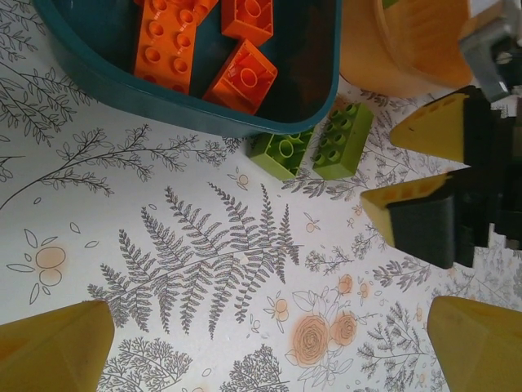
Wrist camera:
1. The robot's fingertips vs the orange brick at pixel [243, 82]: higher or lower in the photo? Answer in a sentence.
In the photo, the robot's fingertips appear lower than the orange brick at pixel [243, 82].
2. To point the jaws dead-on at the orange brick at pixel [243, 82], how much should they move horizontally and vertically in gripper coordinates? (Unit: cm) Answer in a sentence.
Aligning the claw with the orange brick at pixel [243, 82] in the gripper's frame takes 1.6cm to the left and 4.9cm up.
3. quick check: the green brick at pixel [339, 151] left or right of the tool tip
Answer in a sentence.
The side of the gripper that the green brick at pixel [339, 151] is on is the right.
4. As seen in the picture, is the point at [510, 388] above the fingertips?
No.
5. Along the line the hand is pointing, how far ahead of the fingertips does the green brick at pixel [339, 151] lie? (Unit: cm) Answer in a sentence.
The fingertips would draw even with the green brick at pixel [339, 151] after a forward move of 17.4cm.
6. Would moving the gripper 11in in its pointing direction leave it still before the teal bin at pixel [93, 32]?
no
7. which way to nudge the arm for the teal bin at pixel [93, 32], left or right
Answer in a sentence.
The teal bin at pixel [93, 32] lies to the gripper's left.
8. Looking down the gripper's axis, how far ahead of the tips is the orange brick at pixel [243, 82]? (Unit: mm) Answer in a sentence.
Counting only the direction the gripper points, the orange brick at pixel [243, 82] is ahead of the jaw tips by 150mm.
